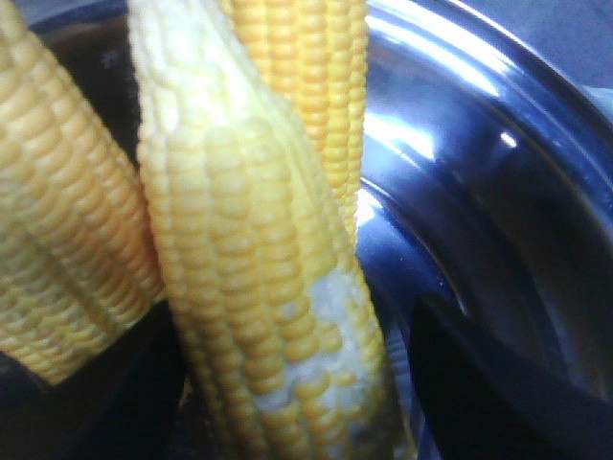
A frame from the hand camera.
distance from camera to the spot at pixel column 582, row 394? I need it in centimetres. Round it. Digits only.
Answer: 8
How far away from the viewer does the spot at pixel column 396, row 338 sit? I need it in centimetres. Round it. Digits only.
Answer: 18
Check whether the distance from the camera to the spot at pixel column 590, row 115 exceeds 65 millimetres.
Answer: yes
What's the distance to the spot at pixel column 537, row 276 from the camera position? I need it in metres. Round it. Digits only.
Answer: 0.17
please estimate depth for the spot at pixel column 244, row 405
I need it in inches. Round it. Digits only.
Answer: 4
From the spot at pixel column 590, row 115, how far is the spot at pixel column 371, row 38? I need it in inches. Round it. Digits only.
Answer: 3
